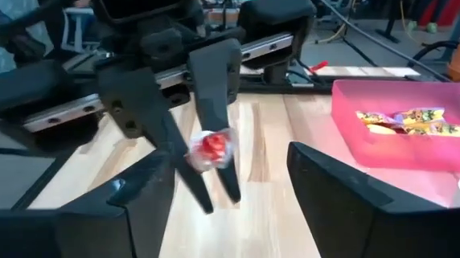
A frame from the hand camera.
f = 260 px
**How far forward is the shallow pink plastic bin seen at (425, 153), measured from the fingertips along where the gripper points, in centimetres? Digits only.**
22.5

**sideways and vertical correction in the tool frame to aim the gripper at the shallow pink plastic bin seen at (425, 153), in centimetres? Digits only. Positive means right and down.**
[+28.7, +12.6]

